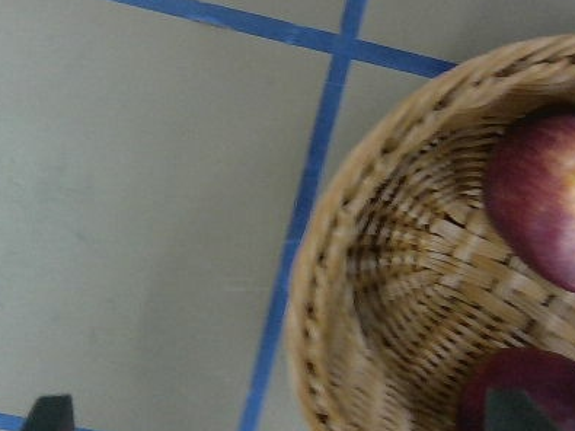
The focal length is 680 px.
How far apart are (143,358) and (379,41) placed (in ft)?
0.673

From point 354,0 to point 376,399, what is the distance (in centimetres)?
19.6

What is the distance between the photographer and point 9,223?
0.333 meters

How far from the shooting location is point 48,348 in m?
0.356

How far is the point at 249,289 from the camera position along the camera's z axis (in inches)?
14.15

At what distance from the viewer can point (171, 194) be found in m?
0.339

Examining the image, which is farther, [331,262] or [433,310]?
[433,310]

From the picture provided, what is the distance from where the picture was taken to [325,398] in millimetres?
300

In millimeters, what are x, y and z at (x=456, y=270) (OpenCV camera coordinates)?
(85, 27, 357)

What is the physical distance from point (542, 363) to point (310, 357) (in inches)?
4.51

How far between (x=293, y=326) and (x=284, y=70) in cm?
12.3

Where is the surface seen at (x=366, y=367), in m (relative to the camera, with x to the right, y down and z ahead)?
(0.039, 0.077, 0.355)

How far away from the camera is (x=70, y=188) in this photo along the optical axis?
0.332 metres

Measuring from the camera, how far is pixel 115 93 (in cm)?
32.0

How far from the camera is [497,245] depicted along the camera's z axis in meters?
0.357

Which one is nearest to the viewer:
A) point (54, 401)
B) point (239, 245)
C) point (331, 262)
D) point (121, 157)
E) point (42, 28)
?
point (54, 401)

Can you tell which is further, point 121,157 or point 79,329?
point 79,329

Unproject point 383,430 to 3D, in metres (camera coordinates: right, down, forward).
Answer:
(0.046, 0.103, 0.342)

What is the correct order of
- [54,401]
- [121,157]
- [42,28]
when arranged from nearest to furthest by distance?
[54,401] → [42,28] → [121,157]

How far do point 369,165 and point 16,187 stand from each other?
0.175 meters

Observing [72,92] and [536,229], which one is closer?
[536,229]

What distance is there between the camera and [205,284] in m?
0.356

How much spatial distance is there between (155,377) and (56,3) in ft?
0.659
